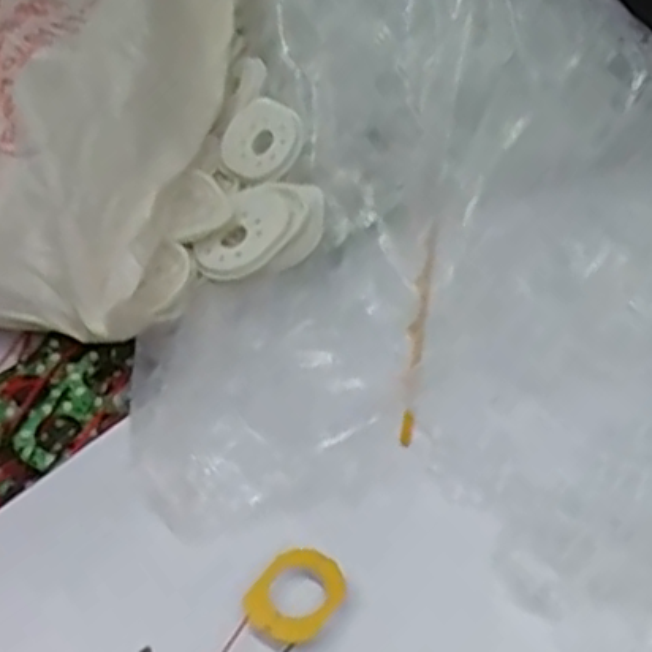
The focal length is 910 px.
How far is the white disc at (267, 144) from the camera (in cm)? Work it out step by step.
Endpoints: (282, 103), (242, 178)
Physical span ≈ 4.8 cm
Span in the image = √((282 − 242)² + (178 − 103)²) = 85 px
Distance = focal length × physical span / span in the image = 910 × 4.8 / 85 = 51.4 cm
